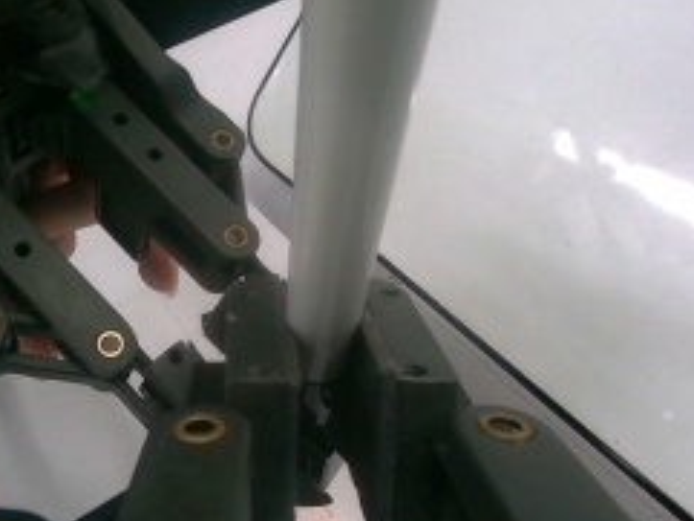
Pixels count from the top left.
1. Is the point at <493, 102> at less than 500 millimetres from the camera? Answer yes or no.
Yes
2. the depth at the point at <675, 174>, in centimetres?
Its depth is about 20.8 centimetres.
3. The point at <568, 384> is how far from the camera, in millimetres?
Around 210 millimetres.
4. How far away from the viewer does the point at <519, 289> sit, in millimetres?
Roughly 228 millimetres.
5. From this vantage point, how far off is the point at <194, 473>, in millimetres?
Close to 61 millimetres.
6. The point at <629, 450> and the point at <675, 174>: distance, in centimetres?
Approximately 8.5 centimetres.
